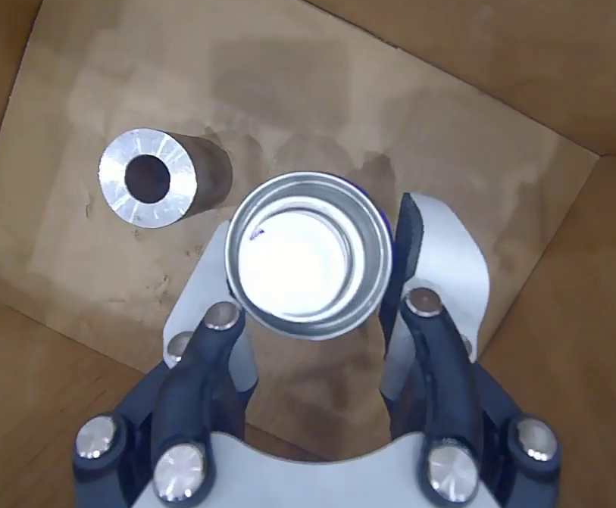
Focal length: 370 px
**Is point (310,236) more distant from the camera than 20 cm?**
nope

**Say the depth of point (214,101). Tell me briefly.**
From where the picture was taken, point (214,101) is about 18.4 cm away.

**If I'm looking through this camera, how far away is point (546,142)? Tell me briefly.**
Point (546,142) sits 17.2 cm from the camera.

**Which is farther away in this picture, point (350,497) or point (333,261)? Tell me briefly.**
Measured from the camera, the farther of point (350,497) and point (333,261) is point (333,261).

